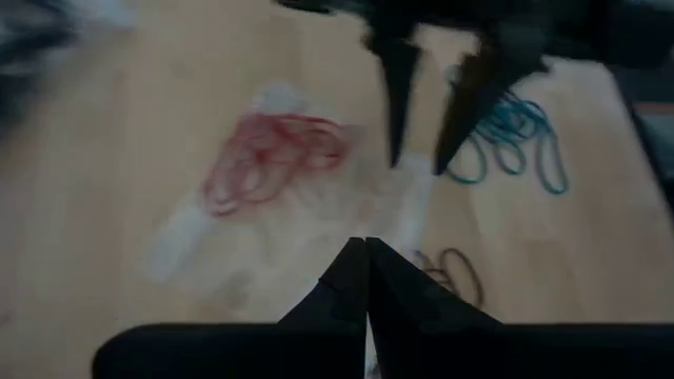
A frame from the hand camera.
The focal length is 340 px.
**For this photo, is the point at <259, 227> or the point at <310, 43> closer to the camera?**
That's the point at <259, 227>.

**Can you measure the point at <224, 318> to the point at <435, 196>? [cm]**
Estimated: 17.6 cm.

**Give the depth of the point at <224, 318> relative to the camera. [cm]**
Its depth is about 19.9 cm.

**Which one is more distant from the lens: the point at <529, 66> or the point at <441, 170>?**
The point at <441, 170> is farther.

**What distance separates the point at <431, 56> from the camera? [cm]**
31.8 cm or so.

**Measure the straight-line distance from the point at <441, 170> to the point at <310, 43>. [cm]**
Roughly 16.0 cm in a straight line.

